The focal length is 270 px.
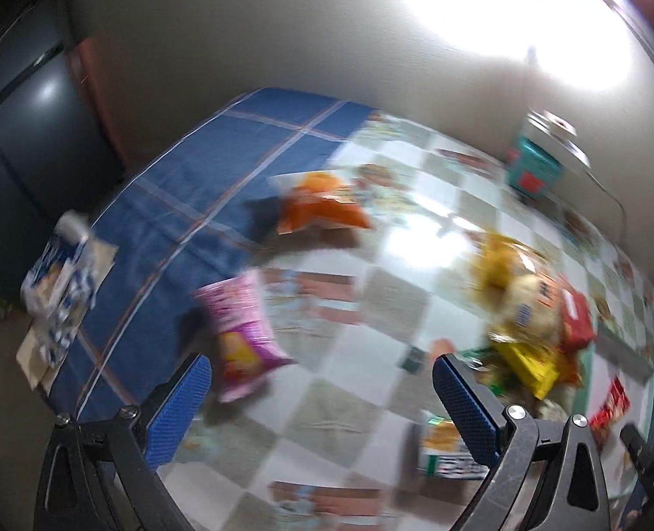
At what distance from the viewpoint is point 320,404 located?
0.20 metres

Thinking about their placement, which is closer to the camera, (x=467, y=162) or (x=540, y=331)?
(x=540, y=331)

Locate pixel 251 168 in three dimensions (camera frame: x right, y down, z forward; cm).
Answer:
(-10.5, -13.8, 34.7)

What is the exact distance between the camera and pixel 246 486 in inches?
6.21

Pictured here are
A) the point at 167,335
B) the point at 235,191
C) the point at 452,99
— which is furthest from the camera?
the point at 452,99

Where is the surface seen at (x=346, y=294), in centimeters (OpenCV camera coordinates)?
(1.9, 2.8, 25.4)

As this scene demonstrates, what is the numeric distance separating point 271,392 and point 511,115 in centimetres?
52.8

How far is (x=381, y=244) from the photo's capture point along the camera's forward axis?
0.28m

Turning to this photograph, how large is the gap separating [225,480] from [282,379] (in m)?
0.11

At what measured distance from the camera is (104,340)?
0.700ft

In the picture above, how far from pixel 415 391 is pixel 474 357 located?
0.224 feet

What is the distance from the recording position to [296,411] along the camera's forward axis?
19.8 cm

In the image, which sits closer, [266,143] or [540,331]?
[540,331]

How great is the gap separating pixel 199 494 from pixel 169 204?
345 mm

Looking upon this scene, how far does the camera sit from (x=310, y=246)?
0.922ft

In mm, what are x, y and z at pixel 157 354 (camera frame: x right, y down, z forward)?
(-167, 86, 214)

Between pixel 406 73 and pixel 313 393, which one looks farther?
pixel 406 73

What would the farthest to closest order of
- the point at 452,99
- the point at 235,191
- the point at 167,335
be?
the point at 452,99, the point at 235,191, the point at 167,335

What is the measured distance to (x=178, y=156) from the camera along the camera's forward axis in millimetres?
370

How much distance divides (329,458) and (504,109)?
0.54 m

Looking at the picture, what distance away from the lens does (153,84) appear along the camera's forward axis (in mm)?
595

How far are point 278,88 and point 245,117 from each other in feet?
0.48

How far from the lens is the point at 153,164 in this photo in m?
0.36
